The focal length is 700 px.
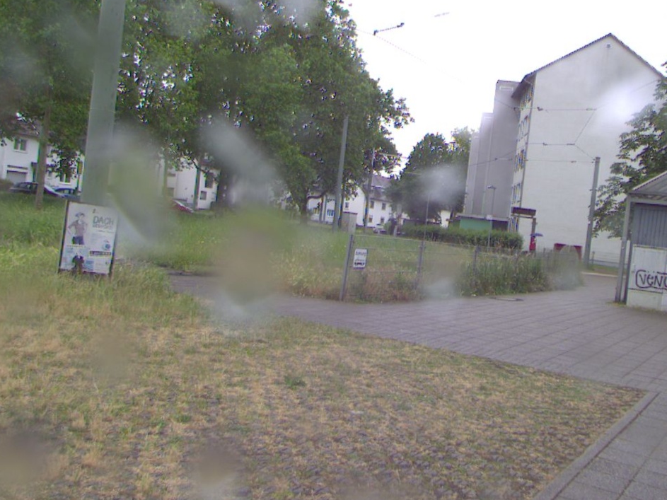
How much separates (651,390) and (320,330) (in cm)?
387

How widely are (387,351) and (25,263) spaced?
486 centimetres

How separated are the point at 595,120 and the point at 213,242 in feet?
140

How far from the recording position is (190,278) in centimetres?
1327

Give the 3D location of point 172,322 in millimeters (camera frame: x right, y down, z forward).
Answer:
(-1819, 795, 8205)

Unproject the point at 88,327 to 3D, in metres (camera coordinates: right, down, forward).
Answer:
(-2.49, 0.76, 7.44)

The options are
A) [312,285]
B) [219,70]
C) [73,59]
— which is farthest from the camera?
[219,70]

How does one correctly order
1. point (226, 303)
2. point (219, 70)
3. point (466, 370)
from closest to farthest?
point (466, 370) → point (226, 303) → point (219, 70)

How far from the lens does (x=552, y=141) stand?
5324 centimetres

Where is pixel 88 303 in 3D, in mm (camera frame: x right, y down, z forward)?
(-2749, 583, 8214)

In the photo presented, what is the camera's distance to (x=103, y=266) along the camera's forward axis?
953cm

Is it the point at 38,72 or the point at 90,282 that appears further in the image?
the point at 38,72

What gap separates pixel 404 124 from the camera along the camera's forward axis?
47.8 m

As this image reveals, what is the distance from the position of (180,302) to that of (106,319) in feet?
5.90

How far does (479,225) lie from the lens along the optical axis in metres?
61.1

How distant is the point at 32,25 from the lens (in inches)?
870

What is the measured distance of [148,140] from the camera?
41.6 metres

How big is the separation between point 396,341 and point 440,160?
6703 centimetres

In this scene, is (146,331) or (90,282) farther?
(90,282)

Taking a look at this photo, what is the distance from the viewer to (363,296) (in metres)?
12.3

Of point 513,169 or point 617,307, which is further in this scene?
point 513,169

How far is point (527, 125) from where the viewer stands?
56.5m

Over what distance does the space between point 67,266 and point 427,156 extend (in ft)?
222
